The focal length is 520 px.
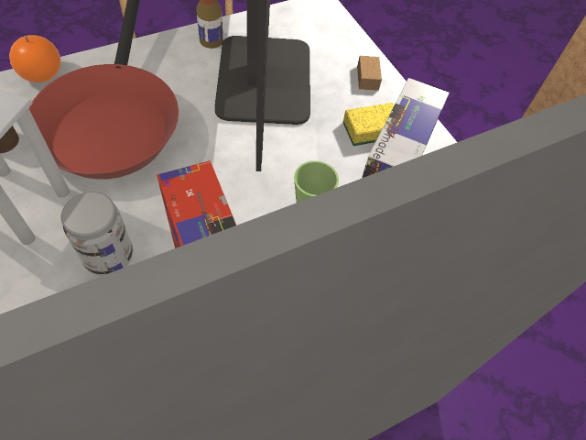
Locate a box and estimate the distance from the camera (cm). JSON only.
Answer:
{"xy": [369, 72], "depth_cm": 96.6}

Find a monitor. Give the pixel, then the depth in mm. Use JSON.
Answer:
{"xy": [280, 77], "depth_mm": 969}

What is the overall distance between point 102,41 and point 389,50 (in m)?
1.17

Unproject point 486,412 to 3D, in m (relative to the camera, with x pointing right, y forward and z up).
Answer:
(0.520, 1.401, -0.517)

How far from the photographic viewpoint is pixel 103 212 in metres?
0.67

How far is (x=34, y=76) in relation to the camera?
35.20 inches

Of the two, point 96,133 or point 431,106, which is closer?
point 431,106

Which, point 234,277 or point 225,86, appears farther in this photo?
point 225,86

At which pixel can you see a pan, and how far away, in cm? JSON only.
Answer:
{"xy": [106, 114], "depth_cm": 90.0}

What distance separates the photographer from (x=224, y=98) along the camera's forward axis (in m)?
0.93

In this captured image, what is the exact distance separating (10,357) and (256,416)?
305 millimetres

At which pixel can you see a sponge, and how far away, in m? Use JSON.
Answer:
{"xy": [366, 123], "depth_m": 0.892}

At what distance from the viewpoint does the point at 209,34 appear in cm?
98.6

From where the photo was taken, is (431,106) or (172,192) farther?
(431,106)

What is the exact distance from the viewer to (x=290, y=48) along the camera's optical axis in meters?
1.01

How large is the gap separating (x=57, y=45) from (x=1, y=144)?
4.667 ft

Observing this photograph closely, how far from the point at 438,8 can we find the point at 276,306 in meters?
2.40

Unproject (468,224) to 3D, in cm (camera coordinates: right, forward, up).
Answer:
(10.0, 29.8, -0.2)

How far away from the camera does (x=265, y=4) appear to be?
528 millimetres

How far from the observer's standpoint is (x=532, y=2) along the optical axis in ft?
7.94

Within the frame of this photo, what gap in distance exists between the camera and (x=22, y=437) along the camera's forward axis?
0.24 meters
